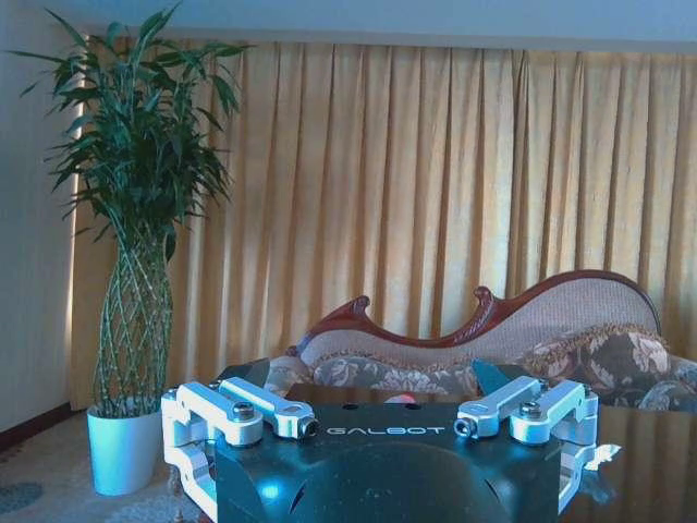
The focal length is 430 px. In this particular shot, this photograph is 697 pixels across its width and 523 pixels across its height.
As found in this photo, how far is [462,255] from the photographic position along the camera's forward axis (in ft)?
8.316

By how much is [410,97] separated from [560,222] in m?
1.168

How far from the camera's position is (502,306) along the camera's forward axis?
6.673ft

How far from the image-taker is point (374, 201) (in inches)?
101.46

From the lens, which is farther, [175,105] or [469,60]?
[469,60]

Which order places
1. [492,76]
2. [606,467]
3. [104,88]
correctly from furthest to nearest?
[492,76] > [104,88] > [606,467]

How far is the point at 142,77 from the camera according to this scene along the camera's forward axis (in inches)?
75.11

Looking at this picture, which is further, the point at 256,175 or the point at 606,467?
the point at 256,175

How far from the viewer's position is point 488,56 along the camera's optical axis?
8.276ft

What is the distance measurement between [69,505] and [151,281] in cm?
97.0

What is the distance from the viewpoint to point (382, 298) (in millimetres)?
2582

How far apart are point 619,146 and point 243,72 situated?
229.8cm

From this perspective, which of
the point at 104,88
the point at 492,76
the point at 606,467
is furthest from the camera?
the point at 492,76

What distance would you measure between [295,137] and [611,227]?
1961mm

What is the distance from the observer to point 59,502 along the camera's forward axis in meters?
1.773

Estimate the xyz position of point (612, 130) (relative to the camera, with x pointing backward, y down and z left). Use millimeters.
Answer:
(-2529, -812, -1554)

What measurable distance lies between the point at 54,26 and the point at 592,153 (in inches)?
124.62

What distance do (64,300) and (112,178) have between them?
1189 mm

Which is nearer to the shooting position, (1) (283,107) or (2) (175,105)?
(2) (175,105)

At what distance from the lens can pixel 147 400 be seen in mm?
1972

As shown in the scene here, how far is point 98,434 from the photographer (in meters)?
1.821

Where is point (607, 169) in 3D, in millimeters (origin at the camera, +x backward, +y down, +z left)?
(-2533, -580, -1523)

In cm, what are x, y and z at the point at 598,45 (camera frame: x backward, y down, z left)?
(-242.0, -126.0, -140.7)
